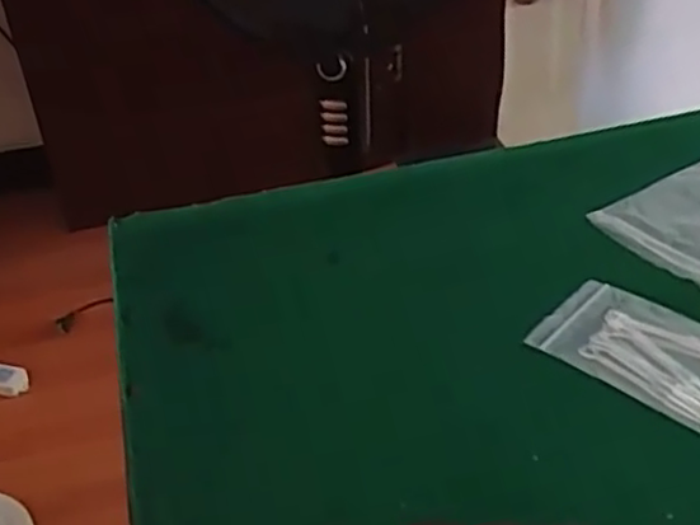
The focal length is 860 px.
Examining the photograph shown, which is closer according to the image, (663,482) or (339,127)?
(663,482)

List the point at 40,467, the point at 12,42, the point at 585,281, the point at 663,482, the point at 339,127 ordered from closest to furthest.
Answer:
1. the point at 663,482
2. the point at 585,281
3. the point at 339,127
4. the point at 40,467
5. the point at 12,42

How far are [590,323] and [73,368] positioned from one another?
4.189 feet

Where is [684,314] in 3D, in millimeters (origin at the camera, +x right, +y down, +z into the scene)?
(211, 33, 548)

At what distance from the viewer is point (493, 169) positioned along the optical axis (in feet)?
2.24

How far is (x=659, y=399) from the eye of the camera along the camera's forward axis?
0.49 metres

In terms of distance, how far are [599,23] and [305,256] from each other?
0.71 meters

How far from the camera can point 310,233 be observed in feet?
2.10

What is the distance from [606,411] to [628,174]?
24.0 cm

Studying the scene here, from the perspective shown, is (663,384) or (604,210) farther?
(604,210)

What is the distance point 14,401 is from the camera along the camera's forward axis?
60.78 inches

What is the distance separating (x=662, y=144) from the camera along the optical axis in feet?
2.31

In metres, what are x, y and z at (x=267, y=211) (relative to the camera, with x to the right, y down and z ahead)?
(-0.065, -0.040, 0.669)

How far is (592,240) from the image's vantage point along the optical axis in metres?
0.61

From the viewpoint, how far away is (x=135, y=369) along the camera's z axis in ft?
1.76

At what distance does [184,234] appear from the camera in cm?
65.2

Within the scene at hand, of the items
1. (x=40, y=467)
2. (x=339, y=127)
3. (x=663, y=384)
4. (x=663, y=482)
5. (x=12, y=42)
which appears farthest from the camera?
(x=12, y=42)

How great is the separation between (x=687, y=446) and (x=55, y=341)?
138.7cm

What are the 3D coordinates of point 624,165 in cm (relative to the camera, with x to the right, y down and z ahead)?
(21.5, -7.6, 67.7)

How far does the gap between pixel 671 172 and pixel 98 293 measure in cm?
127.0

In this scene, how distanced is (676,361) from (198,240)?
1.125 ft

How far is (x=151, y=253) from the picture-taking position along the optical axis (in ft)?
2.09
